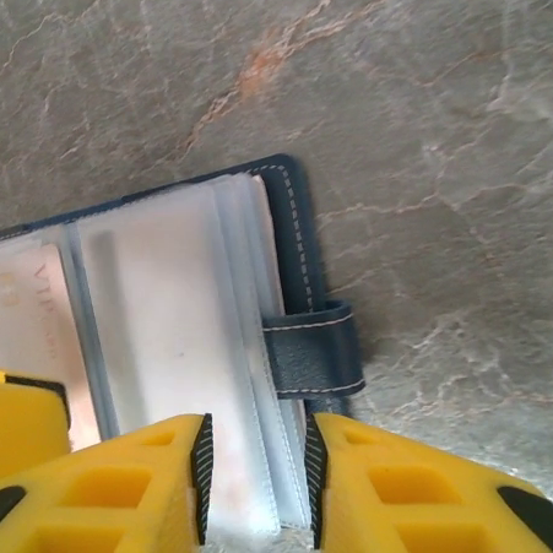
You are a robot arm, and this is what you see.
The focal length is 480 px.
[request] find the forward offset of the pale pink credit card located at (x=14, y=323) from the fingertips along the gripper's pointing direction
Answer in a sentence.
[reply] The pale pink credit card located at (x=14, y=323) lies ahead of the gripper tips, along the gripper axis, by 0.071 m.
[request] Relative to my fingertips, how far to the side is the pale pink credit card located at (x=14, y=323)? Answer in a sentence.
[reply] Centering the tool tip on the pale pink credit card located at (x=14, y=323) calls for a sideways translation of 0.086 m left.
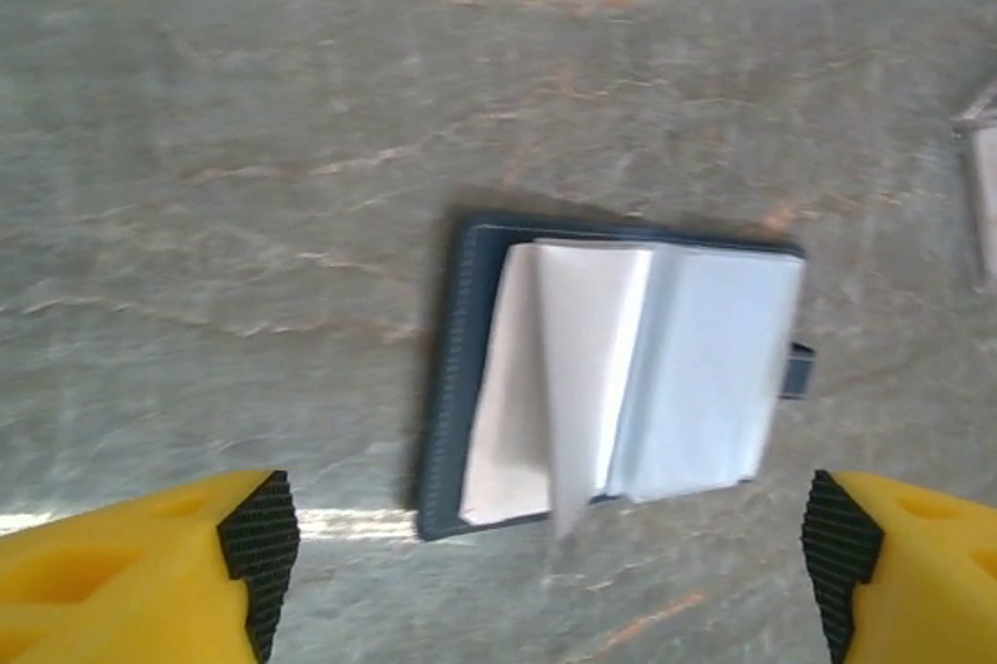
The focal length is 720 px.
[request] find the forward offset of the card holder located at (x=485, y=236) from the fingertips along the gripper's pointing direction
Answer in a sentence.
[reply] The card holder located at (x=485, y=236) lies ahead of the gripper tips, along the gripper axis, by 0.128 m.
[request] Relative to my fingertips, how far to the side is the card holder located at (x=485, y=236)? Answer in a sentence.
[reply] Centering the tool tip on the card holder located at (x=485, y=236) calls for a sideways translation of 0.020 m left.
